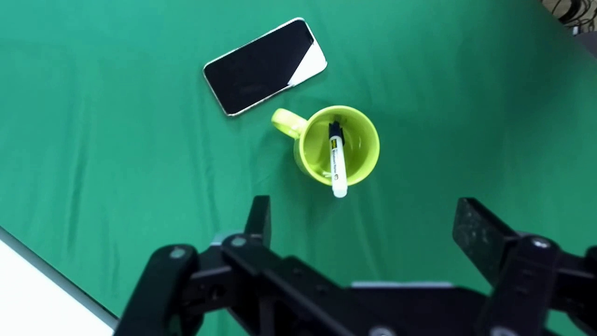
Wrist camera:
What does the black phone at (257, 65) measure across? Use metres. 0.07 metres
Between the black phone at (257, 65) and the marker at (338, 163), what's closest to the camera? The marker
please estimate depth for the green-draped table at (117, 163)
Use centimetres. 42 centimetres
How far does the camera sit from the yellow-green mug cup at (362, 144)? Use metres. 0.41 metres
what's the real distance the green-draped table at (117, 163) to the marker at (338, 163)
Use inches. 11 inches
